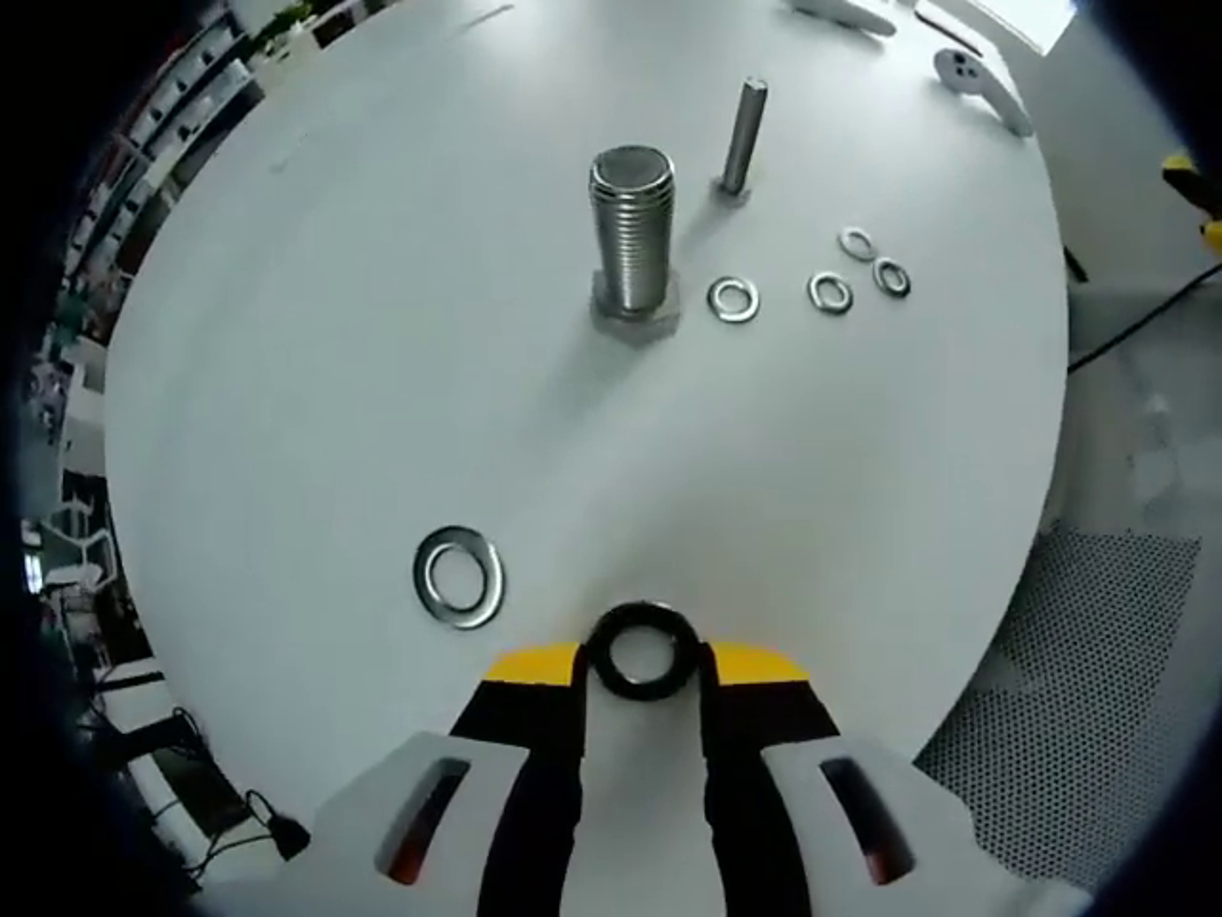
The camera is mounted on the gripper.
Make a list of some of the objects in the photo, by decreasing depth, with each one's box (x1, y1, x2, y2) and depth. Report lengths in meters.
1. small silver washer: [838, 227, 878, 264]; 0.140 m
2. small silver washer: [873, 258, 913, 298]; 0.138 m
3. small silver washer: [706, 277, 760, 325]; 0.136 m
4. small silver washer: [808, 271, 853, 315]; 0.136 m
5. small silver washer: [412, 525, 506, 630]; 0.129 m
6. thin silver bolt: [590, 145, 676, 315]; 0.072 m

